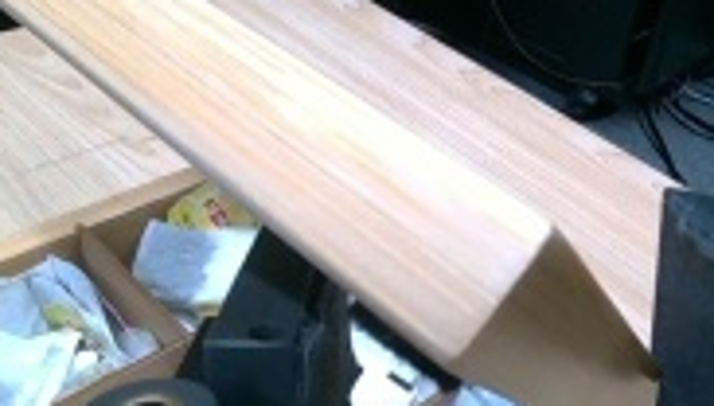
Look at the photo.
Question: Does the camera see the surface at 21,60 at a greater distance than the surface at 138,247?
Answer: yes

Question: Not the pixel distance, the real one: how far is the surface at 29,243 from the surface at 595,189? A rough figure will do.
Answer: approx 32 cm

Question: what is distance of the surface at 411,91 to the camera
A rough figure will do.
Answer: That's 57 cm.

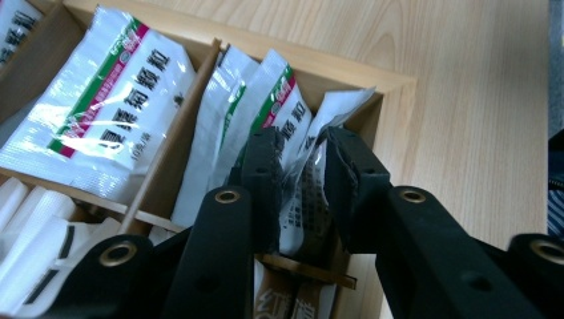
Question: Does the camera see the surface at 520,101 at a greater distance than the surface at 208,55?
Answer: yes

Question: Not the pixel distance, the real one: how far is the surface at 520,101 from the surface at 123,91? A rough figure will do.
Answer: approx 24 cm

Question: what is distance of the surface at 283,161 to the camera
A rough figure will do.
Answer: That's 11 cm.

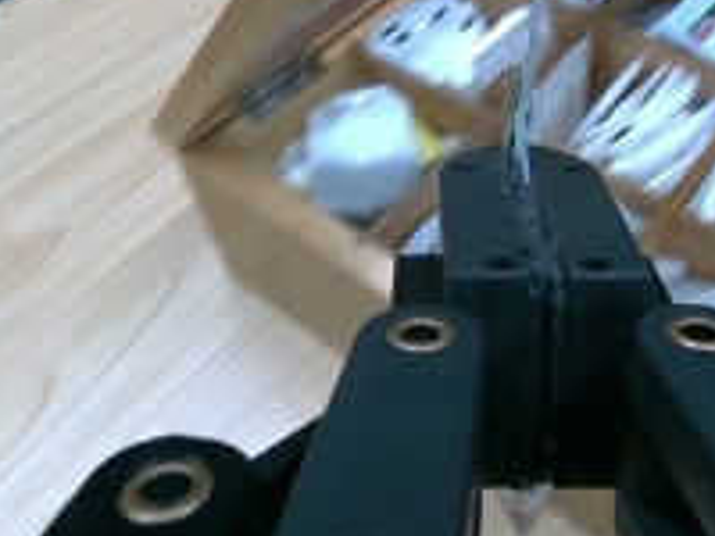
Question: Does the camera see the surface at 334,44 at a greater distance than the surface at 109,209?
Answer: no

Question: Not the pixel distance, the real one: how far is the surface at 66,323 from the surface at 223,434? A rough figure will do.
Answer: approx 9 cm

Question: what is distance of the surface at 427,48 to the camera
A rough figure will do.
Answer: That's 31 cm.

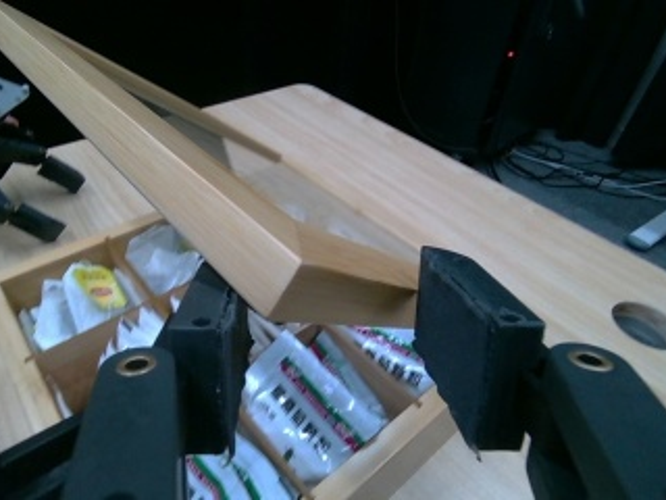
Question: Does the camera see the surface at 198,407 at a greater distance than the surface at 521,234?
Answer: no

Question: Not the pixel distance, the real one: how far is the surface at 215,476 from the surface at 198,407? A rough figure will do.
Answer: approx 14 cm

Question: what is distance of the surface at 215,476 to the camera
A rough figure will do.
Answer: That's 19 cm.

